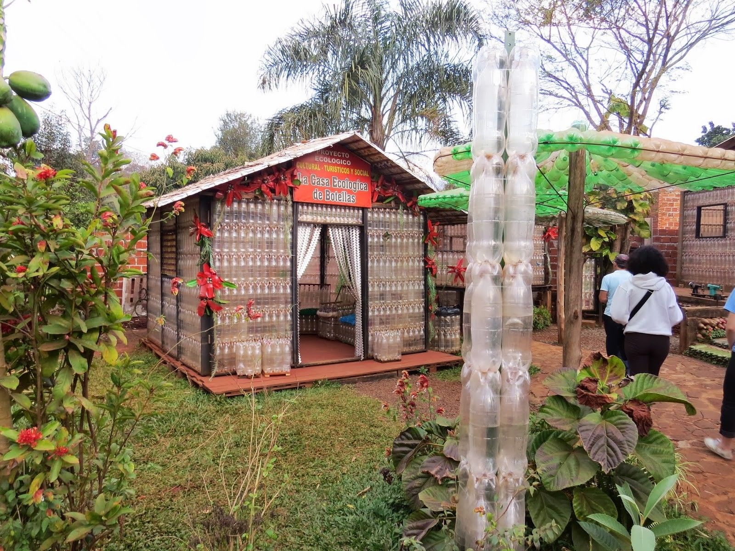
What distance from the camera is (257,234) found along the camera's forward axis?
659 cm

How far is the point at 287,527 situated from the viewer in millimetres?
3119

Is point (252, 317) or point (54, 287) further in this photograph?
point (252, 317)

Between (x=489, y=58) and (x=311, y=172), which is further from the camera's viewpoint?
(x=311, y=172)

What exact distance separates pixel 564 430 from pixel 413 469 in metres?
0.95

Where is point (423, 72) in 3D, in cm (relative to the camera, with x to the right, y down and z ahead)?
(178, -649, 1514)

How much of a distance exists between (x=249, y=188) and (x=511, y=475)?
5202 mm

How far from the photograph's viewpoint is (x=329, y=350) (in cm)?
873

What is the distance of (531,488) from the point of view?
7.96 ft

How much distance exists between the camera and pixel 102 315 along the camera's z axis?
6.01ft

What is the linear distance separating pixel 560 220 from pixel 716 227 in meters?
7.00

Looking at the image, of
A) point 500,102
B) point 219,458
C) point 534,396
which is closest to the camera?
point 500,102

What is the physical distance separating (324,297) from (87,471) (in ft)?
30.2

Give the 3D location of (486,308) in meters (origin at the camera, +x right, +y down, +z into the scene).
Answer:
(0.57, 0.16, 2.28)

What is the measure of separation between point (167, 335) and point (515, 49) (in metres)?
7.15

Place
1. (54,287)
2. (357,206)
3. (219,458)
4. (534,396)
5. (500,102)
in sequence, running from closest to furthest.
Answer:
1. (54,287)
2. (500,102)
3. (219,458)
4. (534,396)
5. (357,206)

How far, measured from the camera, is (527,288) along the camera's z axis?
90.6 inches

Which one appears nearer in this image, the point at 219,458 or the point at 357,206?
the point at 219,458

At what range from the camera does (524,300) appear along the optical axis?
229 centimetres

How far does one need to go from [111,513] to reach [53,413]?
19.3 inches

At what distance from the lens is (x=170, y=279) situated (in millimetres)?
7535

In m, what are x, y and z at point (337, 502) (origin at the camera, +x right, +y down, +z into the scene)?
(-0.22, 1.65, 3.45)

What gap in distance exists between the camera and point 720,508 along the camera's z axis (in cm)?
338
